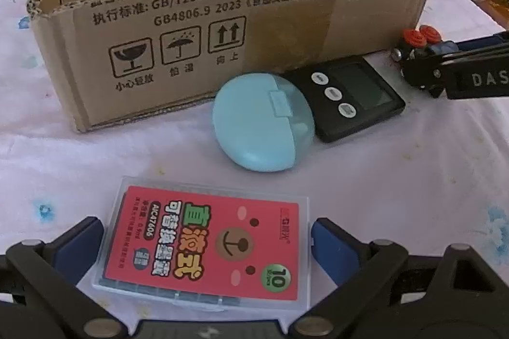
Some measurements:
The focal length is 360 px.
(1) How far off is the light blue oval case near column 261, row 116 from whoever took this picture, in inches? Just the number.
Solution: 6.7
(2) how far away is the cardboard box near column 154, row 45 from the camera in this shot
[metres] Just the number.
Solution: 0.158
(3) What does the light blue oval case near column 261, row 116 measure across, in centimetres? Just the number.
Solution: 5.1
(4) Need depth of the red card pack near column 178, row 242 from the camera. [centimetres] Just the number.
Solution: 13.9
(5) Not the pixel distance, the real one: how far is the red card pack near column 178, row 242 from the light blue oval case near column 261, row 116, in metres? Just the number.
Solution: 0.071
